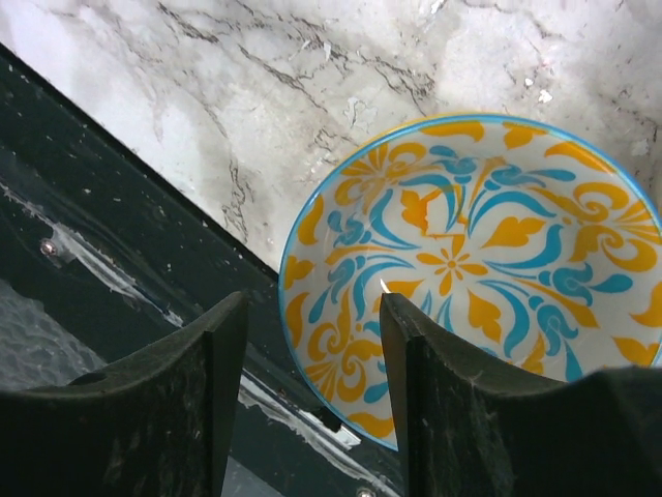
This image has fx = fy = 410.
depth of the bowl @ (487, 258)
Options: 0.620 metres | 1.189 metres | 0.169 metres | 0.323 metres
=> 0.169 metres
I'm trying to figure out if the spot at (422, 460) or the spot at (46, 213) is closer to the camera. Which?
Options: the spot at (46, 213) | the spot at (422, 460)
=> the spot at (422, 460)
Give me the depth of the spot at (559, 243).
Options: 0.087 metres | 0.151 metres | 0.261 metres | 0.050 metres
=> 0.151 metres
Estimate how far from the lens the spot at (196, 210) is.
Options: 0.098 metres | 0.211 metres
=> 0.211 metres
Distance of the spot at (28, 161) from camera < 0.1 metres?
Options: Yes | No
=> No
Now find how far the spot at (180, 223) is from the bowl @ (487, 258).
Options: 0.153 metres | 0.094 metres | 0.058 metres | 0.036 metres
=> 0.153 metres
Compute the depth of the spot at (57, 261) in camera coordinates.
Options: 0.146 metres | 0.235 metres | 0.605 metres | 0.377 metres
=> 0.235 metres
